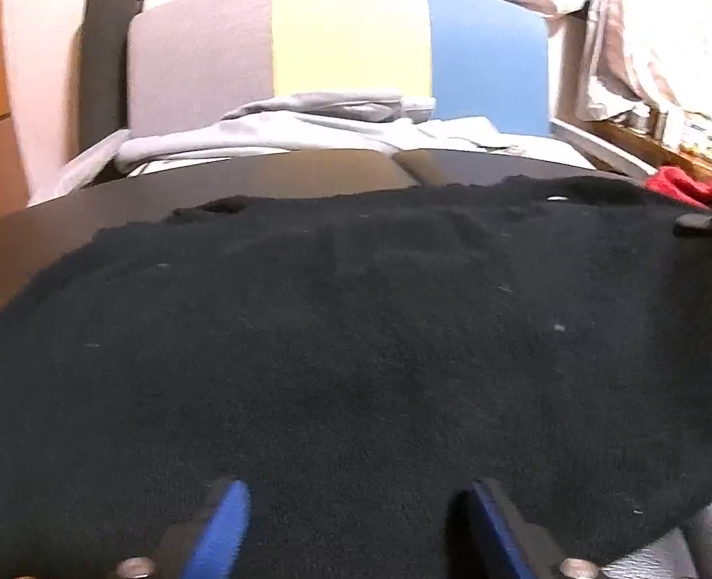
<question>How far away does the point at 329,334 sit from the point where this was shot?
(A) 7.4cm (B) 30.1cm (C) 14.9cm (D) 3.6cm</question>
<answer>(C) 14.9cm</answer>
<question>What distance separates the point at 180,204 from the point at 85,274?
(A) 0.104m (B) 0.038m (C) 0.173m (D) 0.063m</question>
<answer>(C) 0.173m</answer>
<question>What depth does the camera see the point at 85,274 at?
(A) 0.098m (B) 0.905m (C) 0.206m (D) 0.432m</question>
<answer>(C) 0.206m</answer>
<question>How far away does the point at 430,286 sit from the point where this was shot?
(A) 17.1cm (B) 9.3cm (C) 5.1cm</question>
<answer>(A) 17.1cm</answer>
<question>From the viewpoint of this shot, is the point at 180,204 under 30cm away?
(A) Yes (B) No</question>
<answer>(B) No</answer>
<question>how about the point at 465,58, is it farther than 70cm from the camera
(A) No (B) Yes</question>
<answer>(B) Yes</answer>
